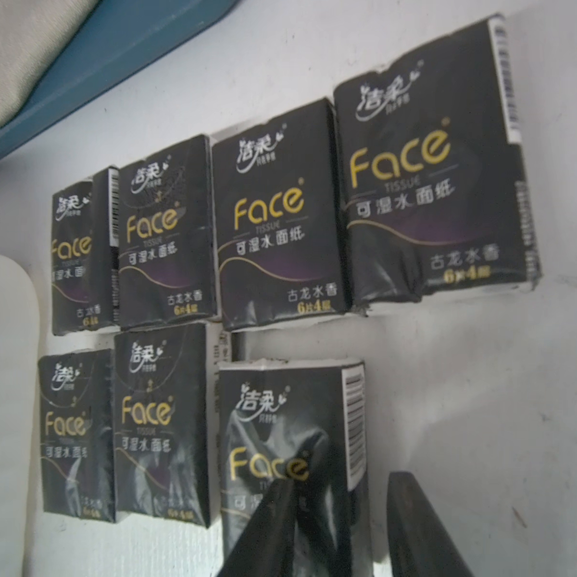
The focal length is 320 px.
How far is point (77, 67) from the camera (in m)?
0.171
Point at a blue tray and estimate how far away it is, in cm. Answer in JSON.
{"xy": [110, 29], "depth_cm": 16.2}
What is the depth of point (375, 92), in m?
0.089
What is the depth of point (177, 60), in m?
0.148
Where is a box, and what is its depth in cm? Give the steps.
Pixel: (430, 137)
Endpoints: (413, 50), (449, 297)
Size in the image = √((449 − 413)² + (297 − 50)²) = 250 px
True size ≈ 6.2 cm
Depth = focal length × true size / size in the image = 320 × 6.2 / 250 = 7.9 cm
